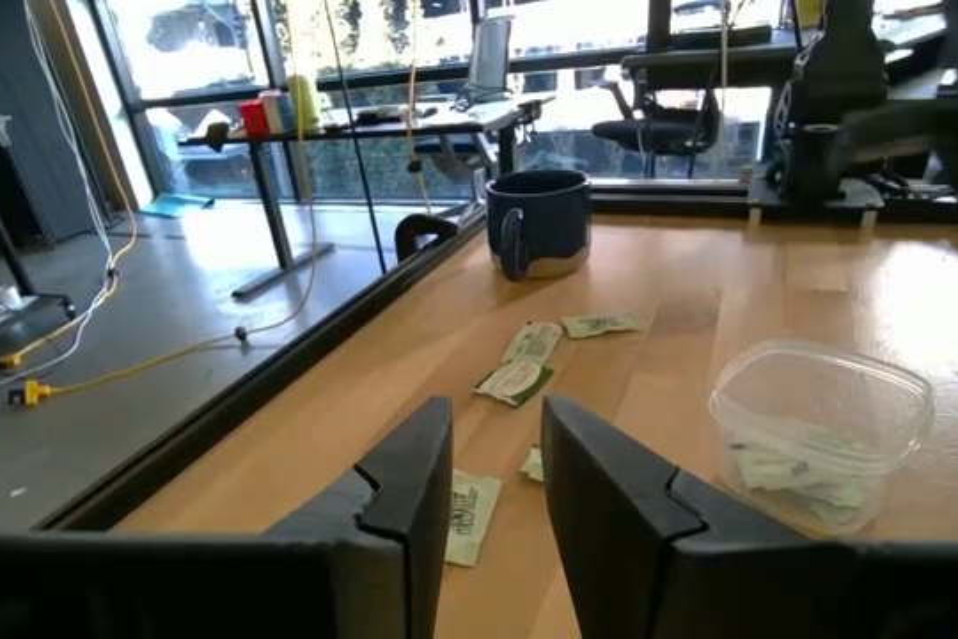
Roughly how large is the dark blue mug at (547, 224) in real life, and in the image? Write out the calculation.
Real size ≈ 10.1 cm
Edges: (488, 227), (589, 223)
Size in the image = sqrt((589 - 488)^2 + (227 - 223)^2) = 101 px
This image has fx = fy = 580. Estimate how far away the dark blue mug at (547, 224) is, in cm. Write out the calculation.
Depth = focal length * real size / size in the image = 580 * 10.1 / 101 = 58.0 cm
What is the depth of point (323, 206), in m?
4.051
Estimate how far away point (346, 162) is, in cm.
376.4
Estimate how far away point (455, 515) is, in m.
0.072
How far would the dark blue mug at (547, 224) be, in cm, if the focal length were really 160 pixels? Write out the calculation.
Depth = focal length * real size / size in the image = 160 * 10.1 / 101 = 16.0 cm
